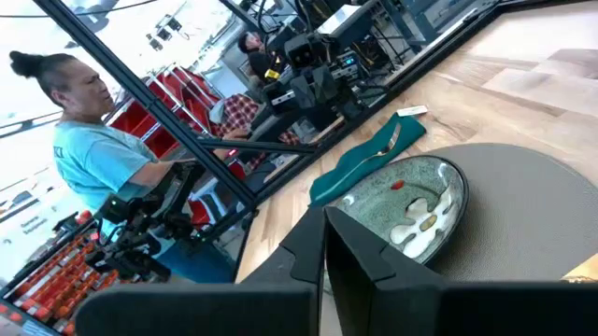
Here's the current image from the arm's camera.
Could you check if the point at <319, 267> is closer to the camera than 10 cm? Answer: yes
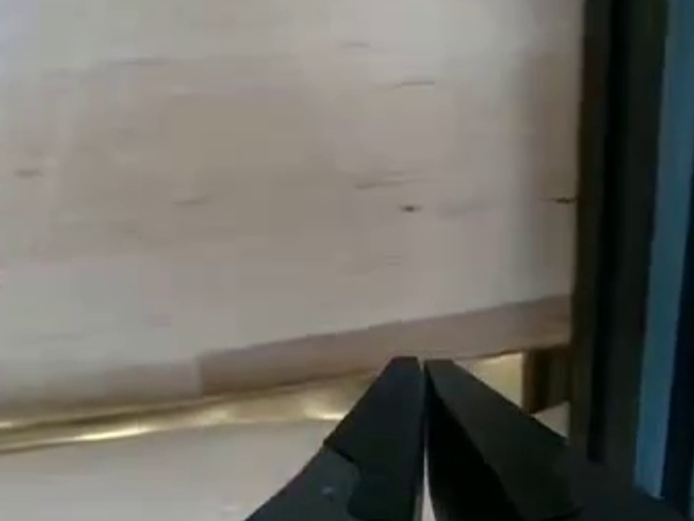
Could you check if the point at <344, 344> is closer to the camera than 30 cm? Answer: yes
